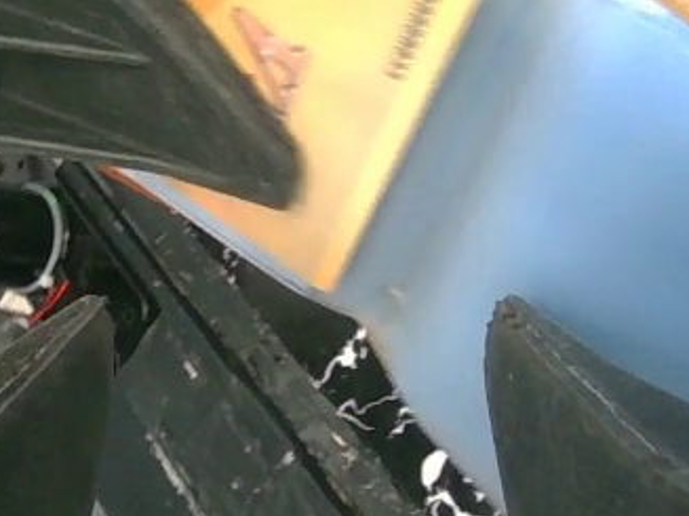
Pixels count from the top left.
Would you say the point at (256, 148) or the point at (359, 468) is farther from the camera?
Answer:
The point at (359, 468).
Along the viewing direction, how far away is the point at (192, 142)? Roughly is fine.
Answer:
17 centimetres.
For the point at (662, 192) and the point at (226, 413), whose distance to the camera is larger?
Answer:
The point at (226, 413).
